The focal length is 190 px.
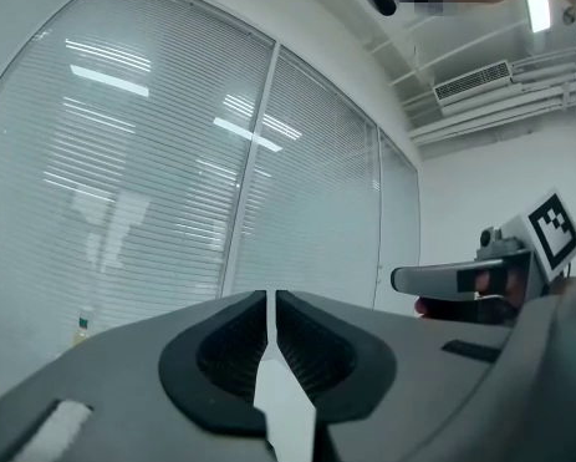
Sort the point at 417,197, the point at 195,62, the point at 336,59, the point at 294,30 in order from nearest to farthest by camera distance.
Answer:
1. the point at 195,62
2. the point at 294,30
3. the point at 336,59
4. the point at 417,197

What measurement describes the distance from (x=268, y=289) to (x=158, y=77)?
95.1 cm

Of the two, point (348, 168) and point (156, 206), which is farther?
point (348, 168)

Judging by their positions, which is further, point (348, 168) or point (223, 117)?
point (348, 168)

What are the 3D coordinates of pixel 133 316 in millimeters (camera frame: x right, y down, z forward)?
(-473, 293, 467)

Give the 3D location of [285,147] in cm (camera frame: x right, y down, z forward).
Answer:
(-0.7, -39.1, 82.7)

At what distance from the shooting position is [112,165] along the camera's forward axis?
0.41 m

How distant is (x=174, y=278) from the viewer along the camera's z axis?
55.5 cm

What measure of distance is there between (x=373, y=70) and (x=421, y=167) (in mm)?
1364

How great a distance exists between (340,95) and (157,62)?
1171mm

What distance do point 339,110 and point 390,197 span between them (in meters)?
0.81

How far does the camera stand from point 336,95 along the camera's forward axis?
1.10 metres

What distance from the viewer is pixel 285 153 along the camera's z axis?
0.83 meters

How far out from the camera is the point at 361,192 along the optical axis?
47.06 inches

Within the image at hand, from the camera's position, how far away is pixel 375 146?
54.09 inches

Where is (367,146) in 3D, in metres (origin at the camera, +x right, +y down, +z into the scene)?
(0.622, -0.625, 1.298)

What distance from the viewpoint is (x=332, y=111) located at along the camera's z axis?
106.3 centimetres

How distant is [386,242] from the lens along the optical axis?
1384 millimetres

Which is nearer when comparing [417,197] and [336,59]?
[336,59]

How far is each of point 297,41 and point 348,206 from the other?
1149 mm

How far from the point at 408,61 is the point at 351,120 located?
1412mm

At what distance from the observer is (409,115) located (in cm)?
210.4

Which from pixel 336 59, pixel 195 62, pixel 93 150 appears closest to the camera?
pixel 93 150
